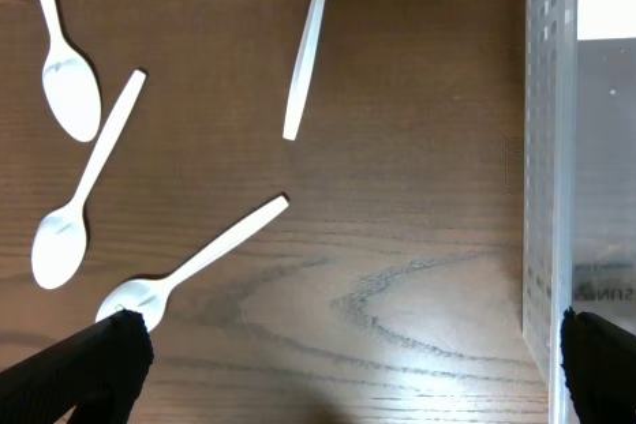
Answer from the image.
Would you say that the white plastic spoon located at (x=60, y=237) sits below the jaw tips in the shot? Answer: No.
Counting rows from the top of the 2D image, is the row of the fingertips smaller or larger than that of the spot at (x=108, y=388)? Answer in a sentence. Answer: The row number is smaller for the fingertips.
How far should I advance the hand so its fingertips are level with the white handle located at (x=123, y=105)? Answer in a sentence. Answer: The white handle located at (x=123, y=105) is 21.7 centimetres ahead.
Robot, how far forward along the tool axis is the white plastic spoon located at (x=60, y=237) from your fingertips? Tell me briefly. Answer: Something like 18.5 centimetres.
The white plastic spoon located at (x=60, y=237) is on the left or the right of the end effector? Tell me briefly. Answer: Going by the photo, left.
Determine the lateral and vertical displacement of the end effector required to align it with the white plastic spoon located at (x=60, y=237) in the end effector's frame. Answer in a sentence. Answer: The alignment correction needed for the white plastic spoon located at (x=60, y=237) in the gripper's frame is 20.1 centimetres to the left and 9.9 centimetres down.
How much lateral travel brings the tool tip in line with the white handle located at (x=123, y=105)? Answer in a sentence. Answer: I'd say 15.2 centimetres to the left.
